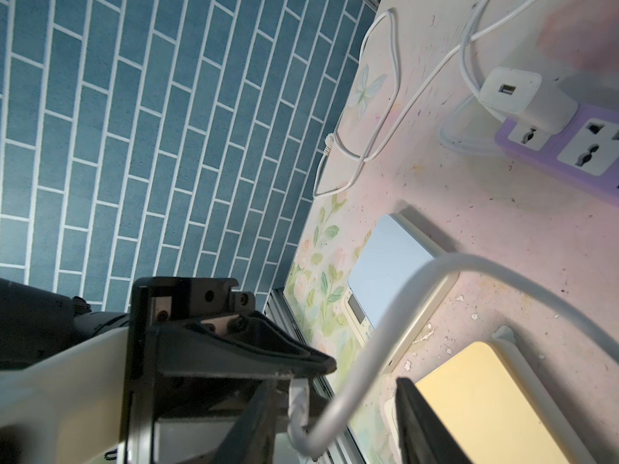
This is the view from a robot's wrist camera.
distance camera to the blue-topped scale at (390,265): 33.6 centimetres
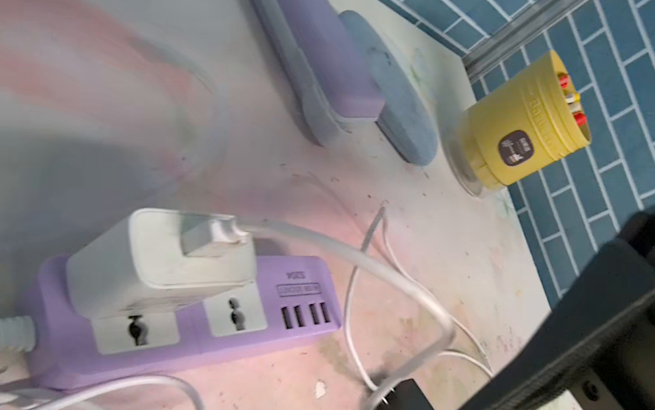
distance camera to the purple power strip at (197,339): 21.3 centimetres
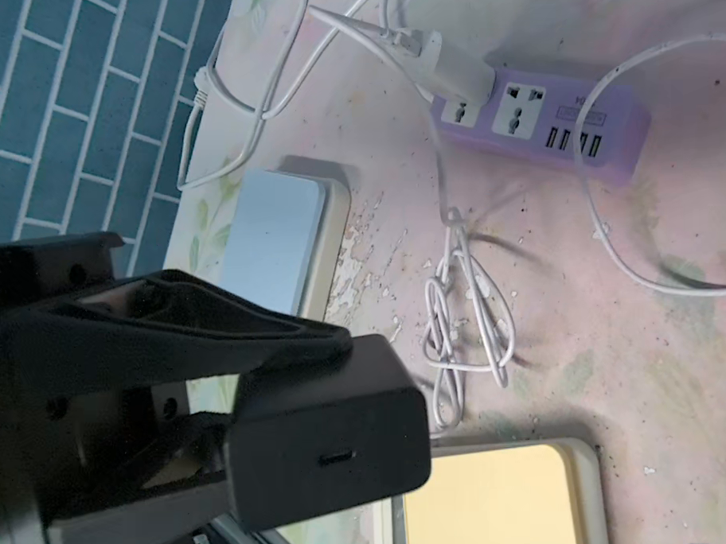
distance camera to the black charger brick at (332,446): 13.2 centimetres
